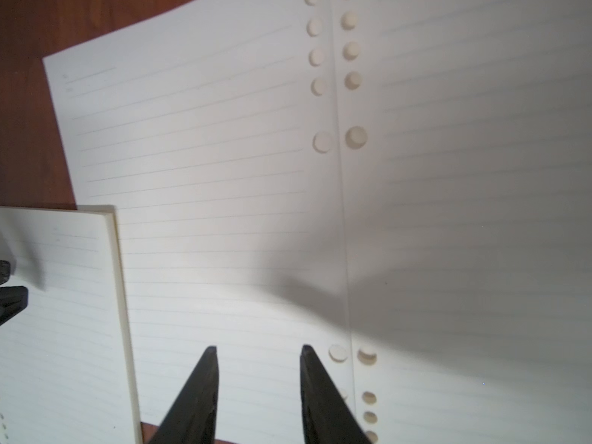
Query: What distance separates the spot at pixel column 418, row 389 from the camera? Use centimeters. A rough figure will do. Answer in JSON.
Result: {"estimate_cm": 12}
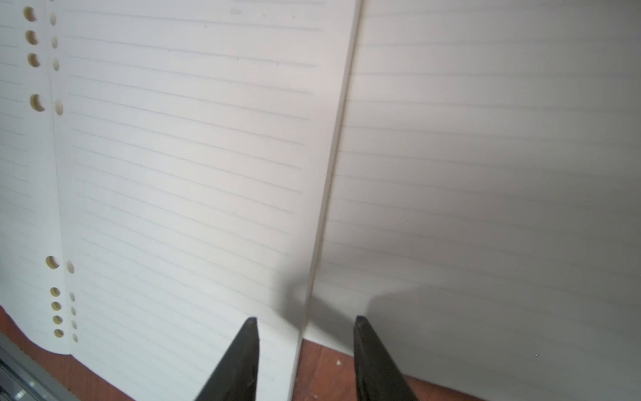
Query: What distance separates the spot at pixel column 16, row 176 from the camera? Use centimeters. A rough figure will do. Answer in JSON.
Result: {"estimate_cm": 14}
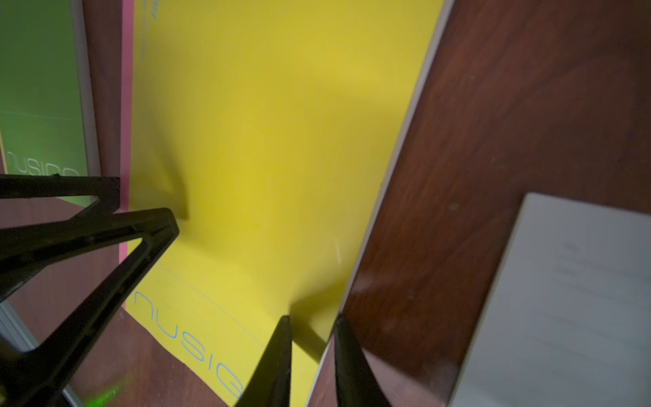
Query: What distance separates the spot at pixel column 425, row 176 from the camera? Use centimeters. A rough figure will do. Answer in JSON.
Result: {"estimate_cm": 7}
